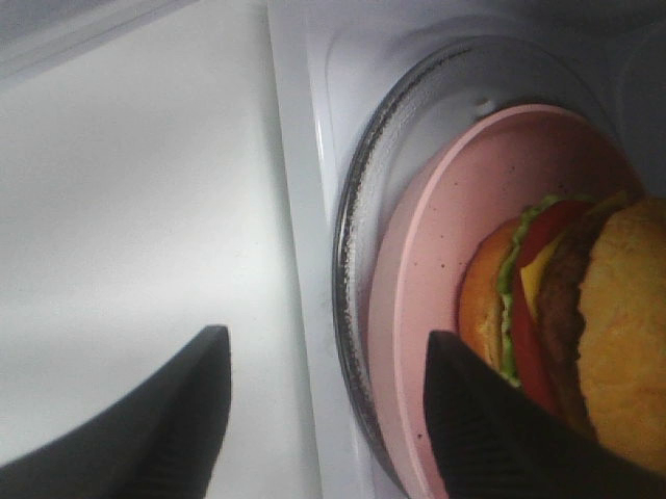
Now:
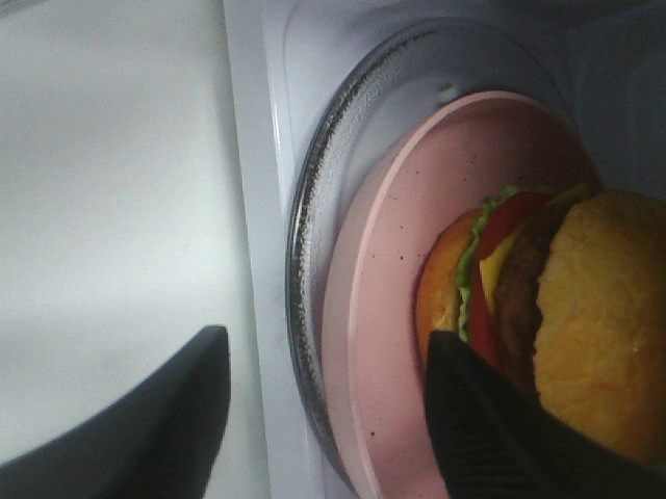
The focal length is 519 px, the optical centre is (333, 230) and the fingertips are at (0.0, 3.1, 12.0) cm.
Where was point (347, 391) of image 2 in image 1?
[395, 392]
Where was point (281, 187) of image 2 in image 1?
[326, 198]
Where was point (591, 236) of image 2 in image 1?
[632, 244]
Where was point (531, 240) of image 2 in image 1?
[571, 248]
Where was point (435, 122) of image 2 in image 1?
[473, 135]
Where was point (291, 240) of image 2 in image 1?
[337, 249]
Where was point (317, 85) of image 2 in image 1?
[358, 104]
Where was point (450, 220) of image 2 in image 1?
[490, 229]
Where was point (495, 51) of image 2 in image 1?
[533, 63]
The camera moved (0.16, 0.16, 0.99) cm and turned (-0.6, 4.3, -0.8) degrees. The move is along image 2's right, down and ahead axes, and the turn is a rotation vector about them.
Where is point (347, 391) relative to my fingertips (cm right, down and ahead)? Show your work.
Match in image 1: (395, 392)
Lens distortion: small
With the camera's turn undone = (395, 392) rotated by (0.6, -4.3, 0.8) degrees = (353, 386)
Disparity in x = 353 - 347 = 6 px, too small to triangulate
Depth by eye ~ 16.3 cm
Right of the camera = (x - centre x) * depth / focal length = (347 - 333) * 16.3 / 519 = 0.4 cm
Down from the camera = (y - centre y) * depth / focal length = (391 - 230) * 16.3 / 519 = 5.1 cm
Offset = (right, down, depth) - fingertips = (0.4, 5.1, 16.3) - (0.0, 3.1, 12.0) = (0.4, 2.0, 4.3) cm
Would closing now pinch that exact spot? no
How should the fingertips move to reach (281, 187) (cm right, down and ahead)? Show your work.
Match in image 1: (326, 198)
Lens distortion: small
With the camera's turn undone = (326, 198) rotated by (0.6, -4.3, 0.8) degrees = (287, 192)
Disparity in x = 287 - 281 = 6 px, too small to triangulate
Depth by eye ~ 19.5 cm
Right of the camera = (x - centre x) * depth / focal length = (281 - 333) * 19.5 / 519 = -2.0 cm
Down from the camera = (y - centre y) * depth / focal length = (187 - 230) * 19.5 / 519 = -1.6 cm
Offset = (right, down, depth) - fingertips = (-2.0, -1.6, 19.5) - (0.0, 3.1, 12.0) = (-2.0, -4.7, 7.5) cm
Would closing now pinch that exact spot? no
